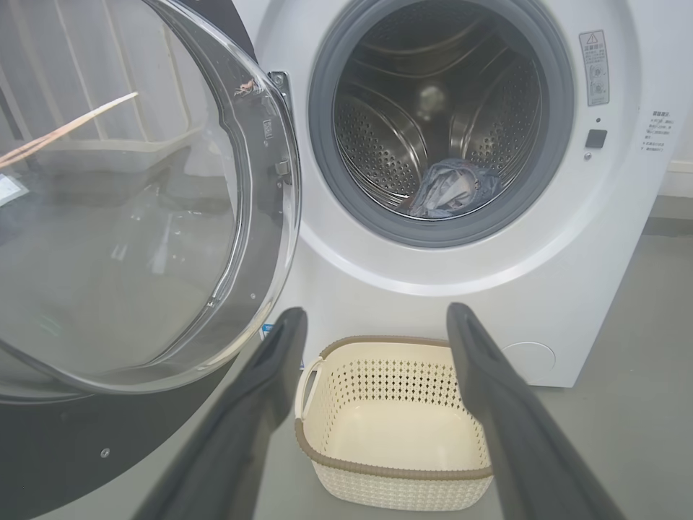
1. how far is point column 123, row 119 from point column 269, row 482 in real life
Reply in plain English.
I get 49.9 cm.
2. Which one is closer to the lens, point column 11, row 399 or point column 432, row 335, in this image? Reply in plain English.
It's point column 11, row 399.
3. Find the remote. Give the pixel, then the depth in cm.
I can't find the remote in this picture.
